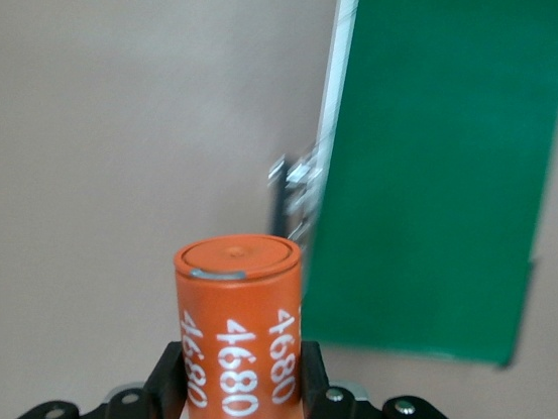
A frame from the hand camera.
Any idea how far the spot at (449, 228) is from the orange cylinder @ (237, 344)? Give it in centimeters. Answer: 18.4 cm
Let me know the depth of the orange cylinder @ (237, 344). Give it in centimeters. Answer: 11.9 cm
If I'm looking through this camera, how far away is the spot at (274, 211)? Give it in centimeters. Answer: 27.3 cm
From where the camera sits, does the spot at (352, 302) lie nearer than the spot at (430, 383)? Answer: Yes
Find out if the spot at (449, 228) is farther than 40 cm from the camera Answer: No
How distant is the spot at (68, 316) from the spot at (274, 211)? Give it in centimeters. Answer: 19.1 cm
